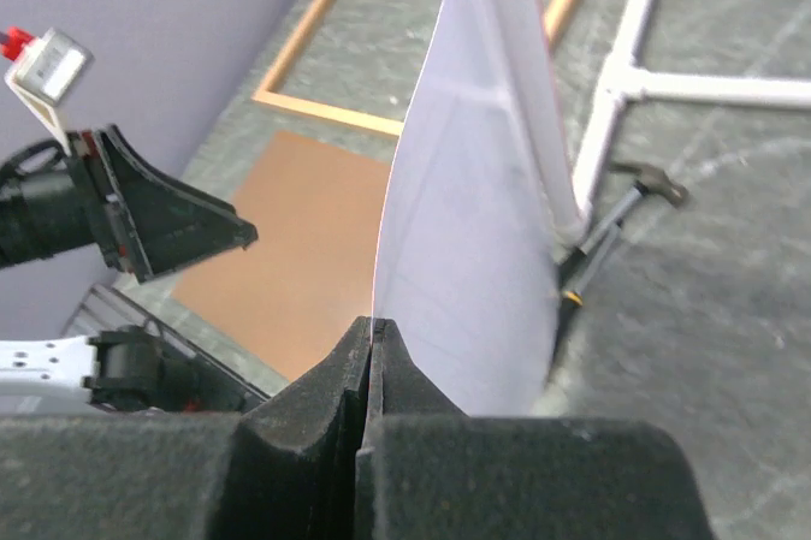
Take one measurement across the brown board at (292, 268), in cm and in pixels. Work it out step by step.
Real size ≈ 30.0 cm
Edges: (243, 345), (364, 157)
Apparent size = √((364 - 243)² + (345 - 157)²) = 224 px
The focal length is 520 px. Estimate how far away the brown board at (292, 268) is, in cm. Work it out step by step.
Distance from the camera = focal length × real size / apparent size = 520 × 30.0 / 224 = 69.6 cm
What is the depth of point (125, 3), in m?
0.752
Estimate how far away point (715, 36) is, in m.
0.579
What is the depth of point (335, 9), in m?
0.867
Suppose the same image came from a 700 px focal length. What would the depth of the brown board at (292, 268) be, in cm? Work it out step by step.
Distance from the camera = focal length × real size / apparent size = 700 × 30.0 / 224 = 93.8 cm
